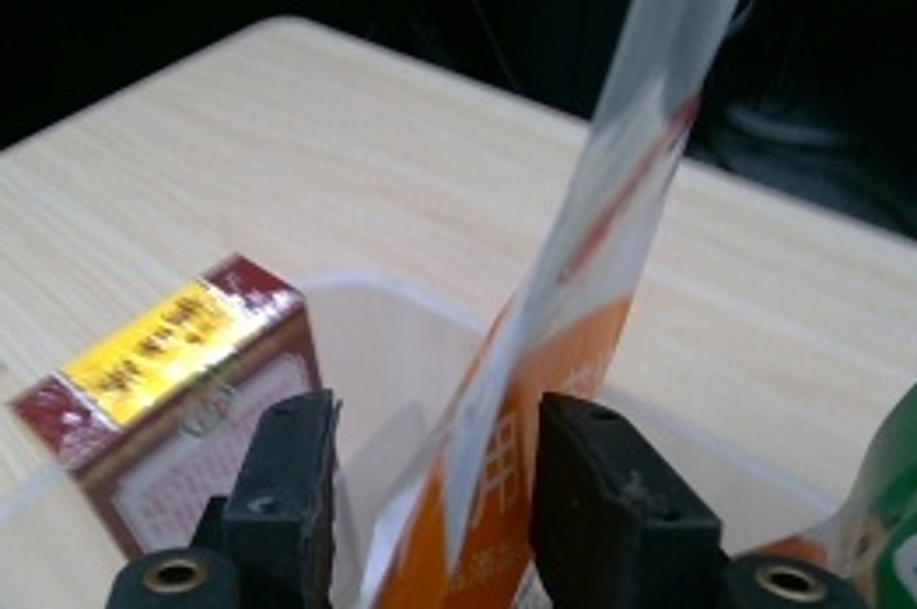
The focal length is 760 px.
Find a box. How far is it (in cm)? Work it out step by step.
Position in the image: (141, 414)
Edges: (81, 485), (306, 312)
Span in pixels = √((306 − 81)² + (485 − 312)²) = 284 px
Actual span ≈ 5.7 cm
Distance from the camera = focal length × actual span / span in pixels = 760 × 5.7 / 284 = 15.3 cm
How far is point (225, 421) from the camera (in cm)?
16.2
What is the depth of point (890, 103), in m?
1.253
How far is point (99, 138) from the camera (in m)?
0.455
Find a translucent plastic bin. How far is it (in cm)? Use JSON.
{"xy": [400, 344], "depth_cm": 22.0}
